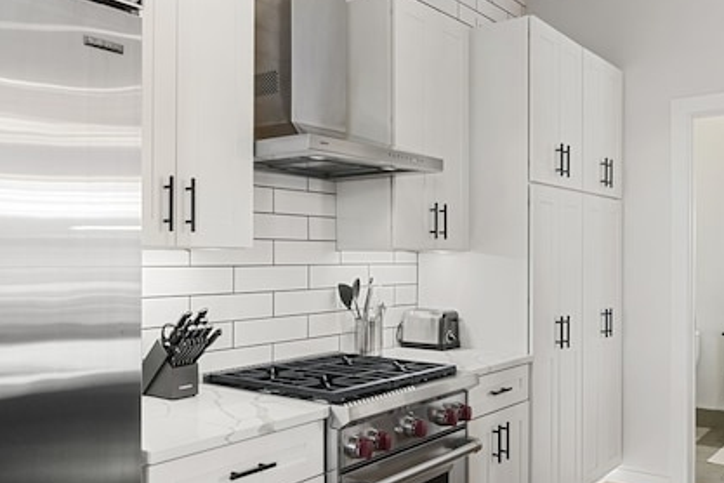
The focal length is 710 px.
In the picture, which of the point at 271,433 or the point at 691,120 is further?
the point at 691,120

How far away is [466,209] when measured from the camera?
3428mm

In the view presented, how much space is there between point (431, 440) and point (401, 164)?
102 centimetres

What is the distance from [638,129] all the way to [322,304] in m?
2.37

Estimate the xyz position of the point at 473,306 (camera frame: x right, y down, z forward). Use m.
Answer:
(0.54, 0.32, 3.46)

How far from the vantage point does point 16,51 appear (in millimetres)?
1444

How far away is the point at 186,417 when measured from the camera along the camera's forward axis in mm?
1956

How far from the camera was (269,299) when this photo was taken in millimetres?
2846

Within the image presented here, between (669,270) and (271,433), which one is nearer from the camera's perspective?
(271,433)

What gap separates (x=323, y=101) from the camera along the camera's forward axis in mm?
2661

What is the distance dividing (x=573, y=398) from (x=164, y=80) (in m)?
2.64

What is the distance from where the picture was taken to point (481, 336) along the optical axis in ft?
11.2

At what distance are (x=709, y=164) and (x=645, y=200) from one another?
228 centimetres

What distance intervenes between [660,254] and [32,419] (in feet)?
12.0

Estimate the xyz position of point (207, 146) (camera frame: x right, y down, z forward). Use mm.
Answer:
(-472, -288, 2188)

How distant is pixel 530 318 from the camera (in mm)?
3279

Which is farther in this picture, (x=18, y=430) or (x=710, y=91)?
(x=710, y=91)

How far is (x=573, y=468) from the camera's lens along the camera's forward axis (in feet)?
12.0

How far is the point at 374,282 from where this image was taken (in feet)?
11.0

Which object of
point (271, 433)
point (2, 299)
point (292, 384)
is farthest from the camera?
point (292, 384)

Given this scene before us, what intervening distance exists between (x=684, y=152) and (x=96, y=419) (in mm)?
3640

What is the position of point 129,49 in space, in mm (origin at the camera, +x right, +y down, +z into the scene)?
(-536, -441, 1660)

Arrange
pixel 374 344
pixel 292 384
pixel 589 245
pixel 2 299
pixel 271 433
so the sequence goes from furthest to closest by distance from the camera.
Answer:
pixel 589 245, pixel 374 344, pixel 292 384, pixel 271 433, pixel 2 299
